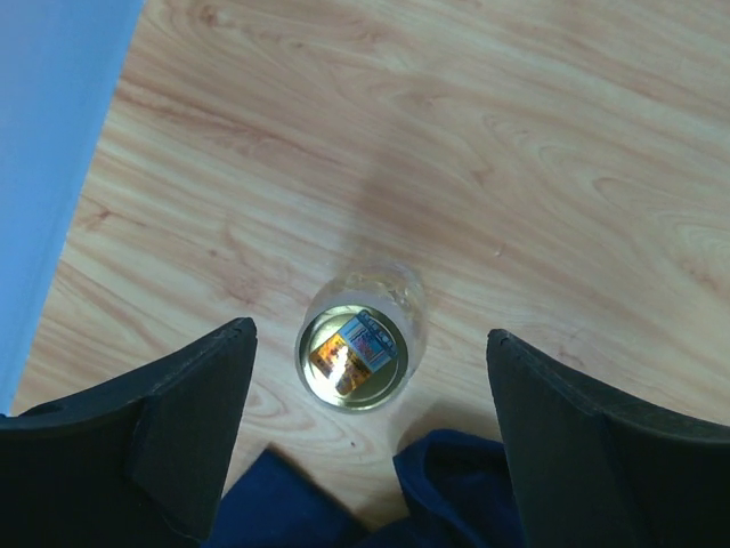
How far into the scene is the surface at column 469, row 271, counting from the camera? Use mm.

Depth: 235 mm.

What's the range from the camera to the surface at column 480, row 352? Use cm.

Estimated at 24.0 cm.

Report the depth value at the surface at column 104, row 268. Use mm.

That's 260 mm.

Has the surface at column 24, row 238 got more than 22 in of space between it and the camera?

no

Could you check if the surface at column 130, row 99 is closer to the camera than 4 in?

no

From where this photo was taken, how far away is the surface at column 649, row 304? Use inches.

Maybe 8.9 in.

